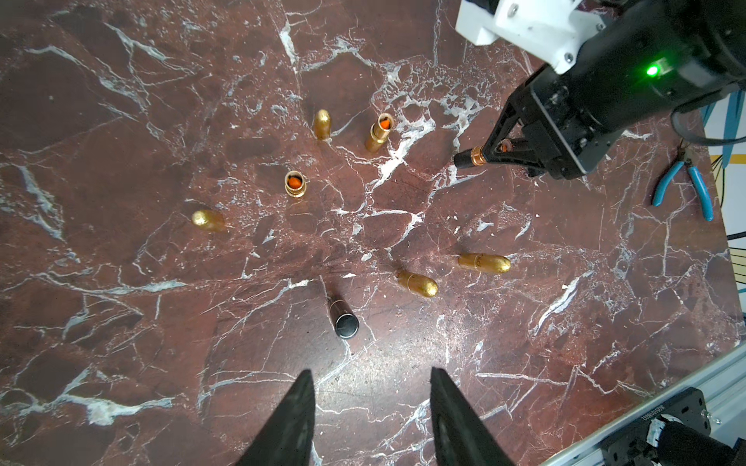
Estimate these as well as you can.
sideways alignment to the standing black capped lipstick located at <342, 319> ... left 2.3 cm
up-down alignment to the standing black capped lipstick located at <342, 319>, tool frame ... down 6.4 cm
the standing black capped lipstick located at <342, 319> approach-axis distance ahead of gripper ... 9.4 cm
